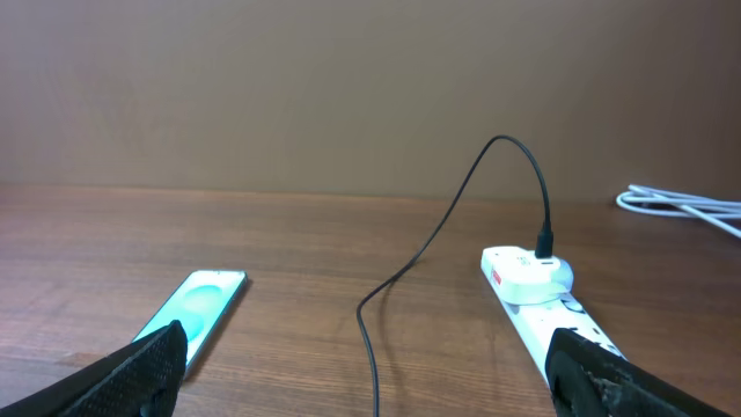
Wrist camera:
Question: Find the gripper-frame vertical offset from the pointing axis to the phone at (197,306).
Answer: Down 18.0 cm.

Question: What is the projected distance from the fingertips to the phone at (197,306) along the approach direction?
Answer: Around 23.3 cm.

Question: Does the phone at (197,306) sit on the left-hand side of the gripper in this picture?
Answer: Yes.

